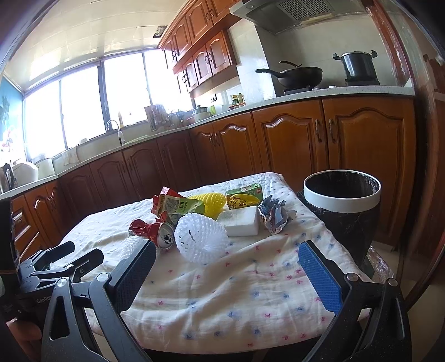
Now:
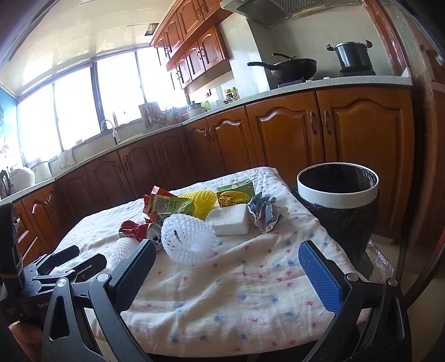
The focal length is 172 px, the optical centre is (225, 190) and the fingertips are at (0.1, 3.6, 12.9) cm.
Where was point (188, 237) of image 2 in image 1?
[202, 236]
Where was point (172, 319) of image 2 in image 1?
[185, 316]
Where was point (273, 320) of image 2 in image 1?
[285, 314]
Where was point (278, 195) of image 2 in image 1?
[285, 199]
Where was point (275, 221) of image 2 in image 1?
[284, 223]
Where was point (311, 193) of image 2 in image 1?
[318, 198]
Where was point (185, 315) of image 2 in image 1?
[199, 311]
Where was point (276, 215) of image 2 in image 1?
[285, 217]
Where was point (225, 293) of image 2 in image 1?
[238, 291]
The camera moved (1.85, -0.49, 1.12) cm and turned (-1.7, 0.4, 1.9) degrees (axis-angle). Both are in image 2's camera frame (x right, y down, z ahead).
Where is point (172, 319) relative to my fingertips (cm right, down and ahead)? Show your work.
Same point in image 1: (185, 316)
Lens distortion: too large to triangulate
Estimated depth ≈ 14.6 cm
Right of the camera ≈ -6.0 cm
Down from the camera ≈ 14.5 cm
Offset = (right, down, depth) - fingertips = (-6.0, 14.5, 14.6) - (0.1, 3.6, 12.9) = (-6.1, 10.9, 1.7) cm
If I closed now, would that point be between the fingertips? no
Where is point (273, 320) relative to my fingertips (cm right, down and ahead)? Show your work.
Same point in image 1: (285, 314)
Lens distortion: large, but it mostly cancels out here
Without the rotation = (285, 314) rotated by (1.7, -0.4, -1.9) degrees = (286, 304)
Parallax in y = 304 - 320 = -16 px
Pixels from centre = 304 - 190 = 114 px
Depth = (focal length * move down - pixels from centre * move ahead) / parallax = (172 * (-0.49) - 114 * 1.12) / (-16) = (-84.28 - 127.68) / (-16) = -211.96 / (-16) = 13.2 cm
Right of the camera ≈ 4.8 cm
Down from the camera ≈ 13.1 cm
Offset = (right, down, depth) - fingertips = (4.8, 13.1, 13.2) - (0.1, 3.6, 12.9) = (4.7, 9.5, 0.3) cm
If I closed now, would that point be between the fingertips? no
